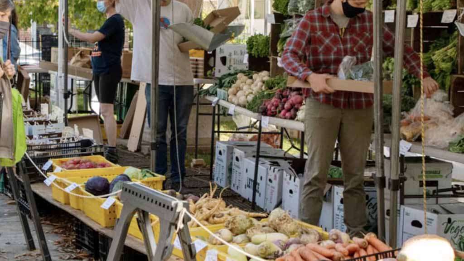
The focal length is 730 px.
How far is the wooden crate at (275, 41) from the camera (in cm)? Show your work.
Edges: (276, 23), (273, 56)
Actual size ≈ 35.7 cm
Apparent size = sqrt((276 - 273)^2 + (56 - 23)^2) = 33 px
Depth = focal length * actual size / apparent size = 730 * 35.7 / 33 = 789.7 cm
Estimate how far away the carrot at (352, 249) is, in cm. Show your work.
Edges: (345, 248), (359, 248)
Actual size ≈ 6.7 cm
Apparent size = 359 - 345 = 14 px
Depth = focal length * actual size / apparent size = 730 * 6.7 / 14 = 349.4 cm
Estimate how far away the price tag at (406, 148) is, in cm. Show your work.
Edges: (403, 139), (403, 154)
Actual size ≈ 9.6 cm
Apparent size = 154 - 139 = 15 px
Depth = focal length * actual size / apparent size = 730 * 9.6 / 15 = 467.2 cm
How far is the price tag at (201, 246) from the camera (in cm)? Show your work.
Edges: (196, 252), (207, 243)
Actual size ≈ 7.2 cm
Apparent size = sqrt((207 - 196)^2 + (252 - 243)^2) = 14 px
Depth = focal length * actual size / apparent size = 730 * 7.2 / 14 = 375.4 cm
